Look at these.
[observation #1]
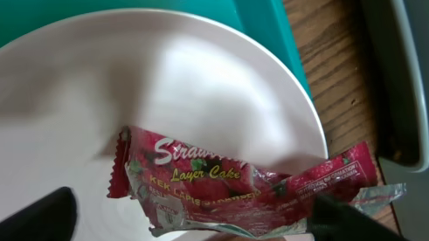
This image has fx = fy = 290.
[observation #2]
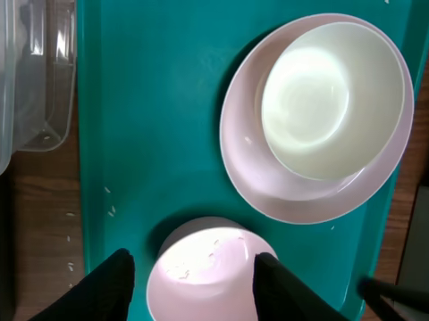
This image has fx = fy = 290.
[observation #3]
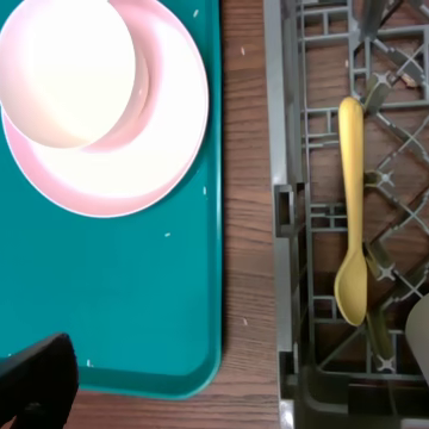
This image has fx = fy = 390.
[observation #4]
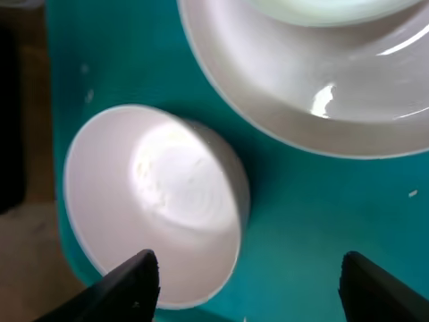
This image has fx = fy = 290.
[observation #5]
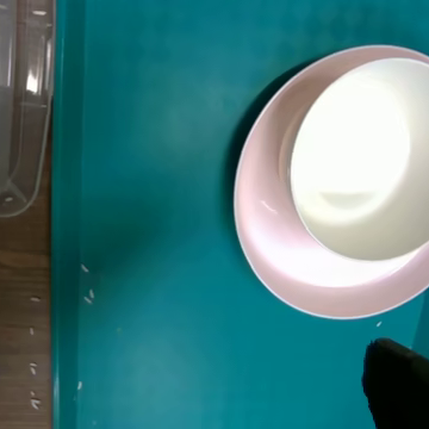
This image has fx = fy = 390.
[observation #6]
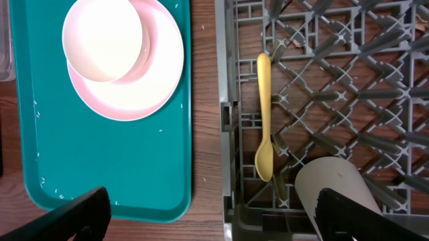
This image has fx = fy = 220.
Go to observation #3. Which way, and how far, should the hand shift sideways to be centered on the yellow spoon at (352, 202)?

0.061 meters right

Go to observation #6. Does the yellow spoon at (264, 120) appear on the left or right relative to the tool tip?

Right

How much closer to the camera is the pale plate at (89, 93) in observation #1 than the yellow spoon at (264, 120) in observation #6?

0.133 meters

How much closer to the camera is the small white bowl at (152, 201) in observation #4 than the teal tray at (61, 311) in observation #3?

0.140 meters

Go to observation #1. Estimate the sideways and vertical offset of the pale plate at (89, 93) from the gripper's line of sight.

0.046 meters left / 0.020 meters up

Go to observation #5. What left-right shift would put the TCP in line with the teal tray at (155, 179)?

0.017 meters left

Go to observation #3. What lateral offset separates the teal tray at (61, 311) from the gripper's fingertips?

0.187 meters left

